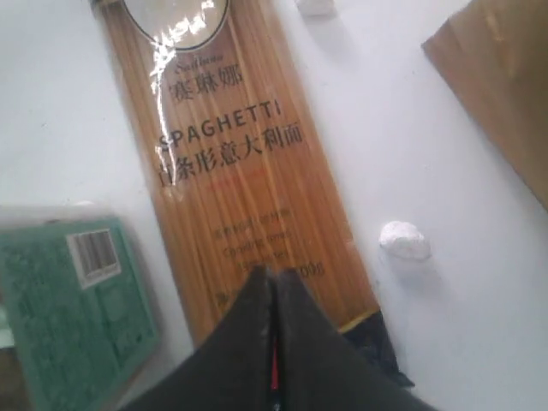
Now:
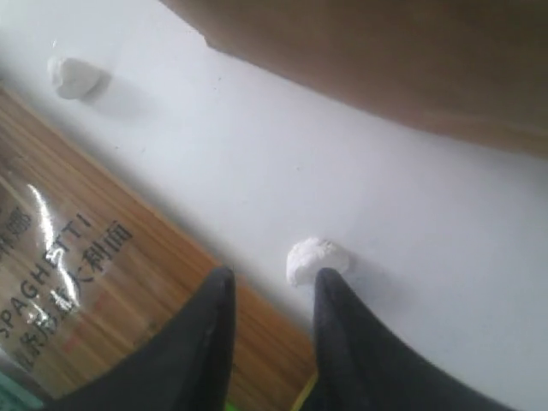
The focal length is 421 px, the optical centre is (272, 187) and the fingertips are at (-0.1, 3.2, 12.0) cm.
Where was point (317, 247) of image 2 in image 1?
[411, 232]
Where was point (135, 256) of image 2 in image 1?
[297, 157]
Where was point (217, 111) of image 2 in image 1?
[397, 94]
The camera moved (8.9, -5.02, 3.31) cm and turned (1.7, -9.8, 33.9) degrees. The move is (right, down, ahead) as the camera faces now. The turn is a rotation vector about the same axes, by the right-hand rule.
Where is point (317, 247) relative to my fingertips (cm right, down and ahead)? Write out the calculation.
In image 1: (411, 232)
Lens distortion: small
With the camera's turn undone = (411, 232) rotated by (-1.7, 9.8, -33.9) degrees = (498, 134)
Parallax in x = 498 - 317 = 181 px
Pixels from centre = 498 - 272 = 226 px
Depth = (focal length * move right - pixels from centre * move ahead) / parallax = (421 * 8.9 - 226 * 3.31) / 181 = (3746.9 - 748.06) / 181 = 2998.84 / 181 = 16.6 cm
Right of the camera = (x - centre x) * depth / focal length = (317 - 272) * 16.6 / 421 = 1.8 cm
Down from the camera = (y - centre y) * depth / focal length = (247 - 187) * 16.6 / 421 = 2.4 cm
From the fingertips = (right, down, depth) - fingertips = (1.8, 2.4, 16.6) - (-0.1, 3.2, 12.0) = (1.9, -0.8, 4.6) cm
Would closing now pinch that exact spot? no
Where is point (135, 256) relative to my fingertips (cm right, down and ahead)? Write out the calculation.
In image 1: (297, 157)
Lens distortion: small
With the camera's turn undone = (297, 157) rotated by (-1.7, 9.8, -33.9) degrees = (348, 138)
Parallax in x = 348 - 135 = 213 px
Pixels from centre = 348 - 272 = 76 px
Depth = (focal length * move right - pixels from centre * move ahead) / parallax = (421 * 8.9 - 76 * 3.31) / 213 = (3746.9 - 251.56) / 213 = 3495.34 / 213 = 16.4 cm
Right of the camera = (x - centre x) * depth / focal length = (135 - 272) * 16.4 / 421 = -5.3 cm
Down from the camera = (y - centre y) * depth / focal length = (256 - 187) * 16.4 / 421 = 2.7 cm
From the fingertips = (right, down, depth) - fingertips = (-5.3, 2.7, 16.4) - (-0.1, 3.2, 12.0) = (-5.2, -0.5, 4.4) cm
Would closing now pinch that exact spot? no
